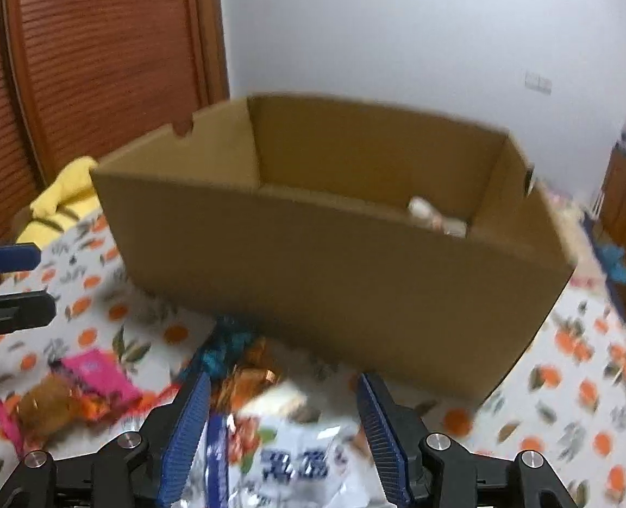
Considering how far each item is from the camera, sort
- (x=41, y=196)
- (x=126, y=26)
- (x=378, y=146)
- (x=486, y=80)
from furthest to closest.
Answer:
(x=486, y=80) > (x=126, y=26) > (x=41, y=196) > (x=378, y=146)

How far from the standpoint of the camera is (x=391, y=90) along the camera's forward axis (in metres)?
1.773

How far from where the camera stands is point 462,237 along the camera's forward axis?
0.128m

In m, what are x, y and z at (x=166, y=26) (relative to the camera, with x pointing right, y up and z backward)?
(-0.458, 0.780, -0.848)

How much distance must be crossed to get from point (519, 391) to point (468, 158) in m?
0.230

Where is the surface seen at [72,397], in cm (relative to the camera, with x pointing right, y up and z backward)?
(-14.9, -8.6, -15.4)

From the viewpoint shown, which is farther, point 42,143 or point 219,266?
point 42,143

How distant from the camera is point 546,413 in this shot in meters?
0.177

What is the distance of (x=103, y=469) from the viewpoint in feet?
0.175

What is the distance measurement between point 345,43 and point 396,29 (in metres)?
0.315

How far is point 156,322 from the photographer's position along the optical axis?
0.243 m

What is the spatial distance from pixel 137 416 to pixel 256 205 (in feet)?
0.497

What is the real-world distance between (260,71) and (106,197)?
6.900 ft

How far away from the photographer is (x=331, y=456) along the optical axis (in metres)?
0.149

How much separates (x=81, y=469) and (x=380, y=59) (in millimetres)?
2064

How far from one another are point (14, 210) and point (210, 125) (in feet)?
2.230

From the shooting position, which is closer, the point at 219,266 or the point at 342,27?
the point at 219,266

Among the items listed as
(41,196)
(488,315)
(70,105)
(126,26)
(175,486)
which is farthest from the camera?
(126,26)

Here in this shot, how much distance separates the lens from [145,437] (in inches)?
2.74

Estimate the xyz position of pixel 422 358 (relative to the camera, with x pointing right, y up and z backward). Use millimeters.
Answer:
(65, -60, -182)

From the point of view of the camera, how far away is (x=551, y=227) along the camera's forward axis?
0.478ft

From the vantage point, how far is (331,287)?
0.576 ft

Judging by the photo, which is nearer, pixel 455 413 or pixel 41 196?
pixel 455 413
